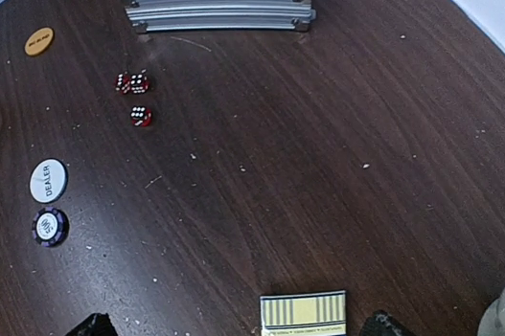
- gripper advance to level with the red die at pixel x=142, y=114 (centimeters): 23.4
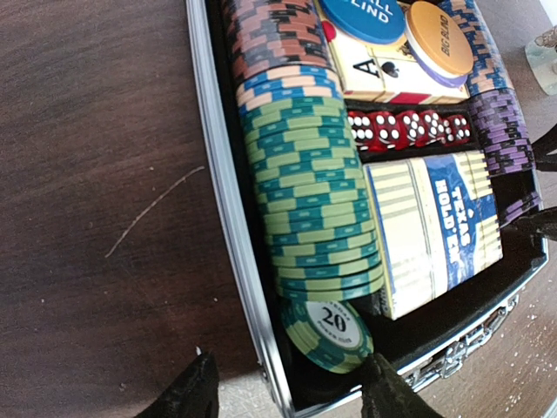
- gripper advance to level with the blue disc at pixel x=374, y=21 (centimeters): 7.7
